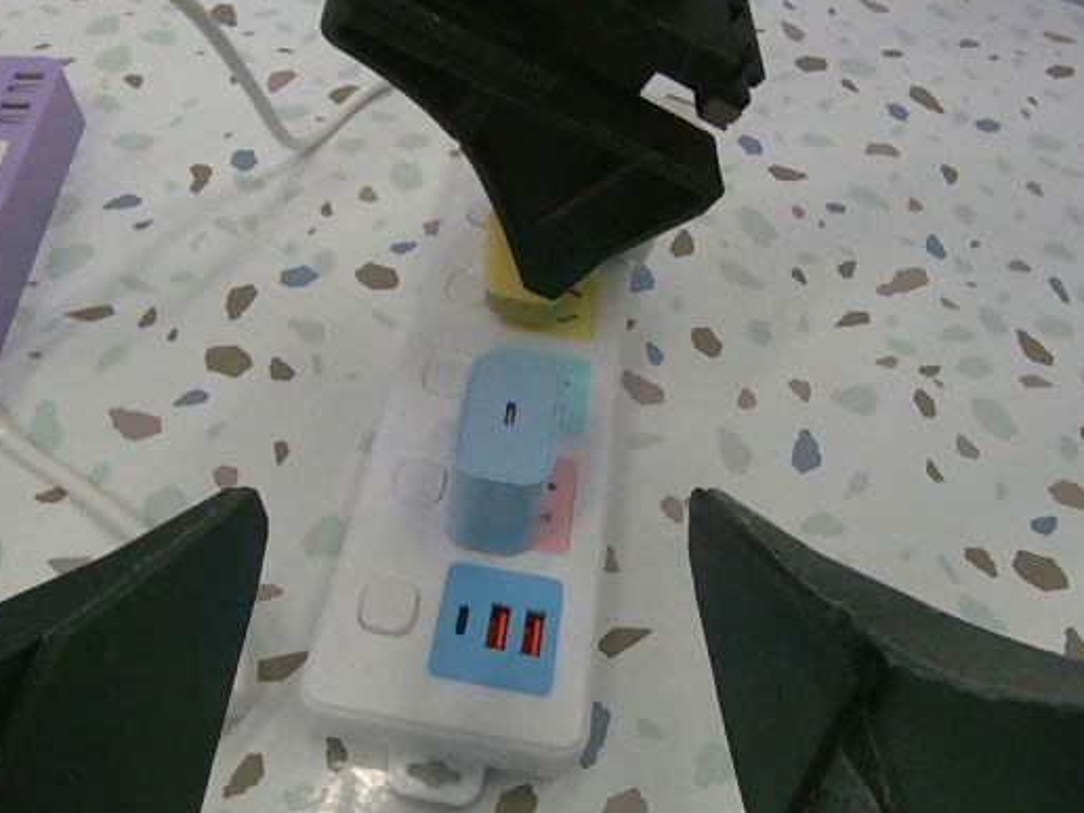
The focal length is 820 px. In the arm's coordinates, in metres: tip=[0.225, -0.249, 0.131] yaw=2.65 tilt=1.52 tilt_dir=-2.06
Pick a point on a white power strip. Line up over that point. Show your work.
White power strip: at (372, 690)
Spot straight below the gripper: (469, 674)
Error right in the image ≈ -0.026 m
Error up in the image ≈ -0.005 m
Image right, in the arm's axes = (cos(yaw), sin(yaw)) = (cos(2.65), sin(2.65)) = (-0.882, 0.472)
Image up, in the arm's axes = (-sin(yaw), cos(yaw)) = (-0.472, -0.882)
Move = error right · image right + error up · image up = -0.026 · (-0.882, 0.472) + (-0.005) · (-0.472, -0.882) = (0.025, -0.008) m
Goal = tip + move = (0.225, -0.249) + (0.025, -0.008) = (0.250, -0.257) m
Length of the move = √(0.025² + (-0.008)²) = 0.026 m
Lined up before moving (within 0.02 m)? 0.026 ≥ 0.02, so no
